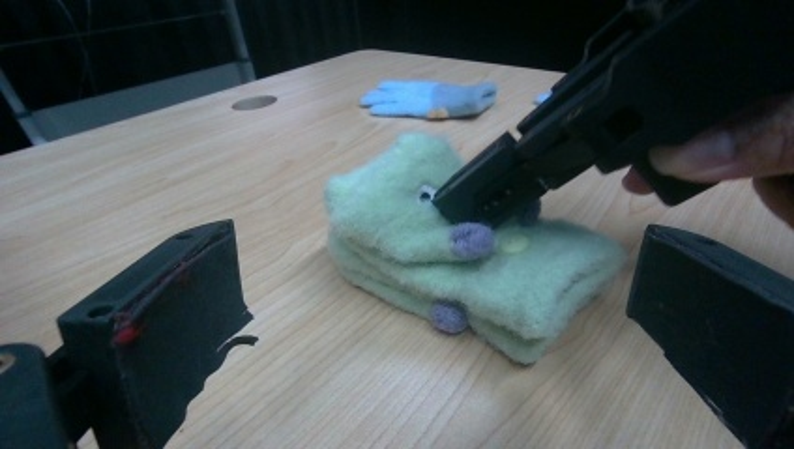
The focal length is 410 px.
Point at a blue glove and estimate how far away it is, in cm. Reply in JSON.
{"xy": [401, 98], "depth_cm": 39.4}
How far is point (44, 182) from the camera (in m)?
0.32
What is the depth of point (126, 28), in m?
1.39
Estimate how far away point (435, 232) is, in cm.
15.8
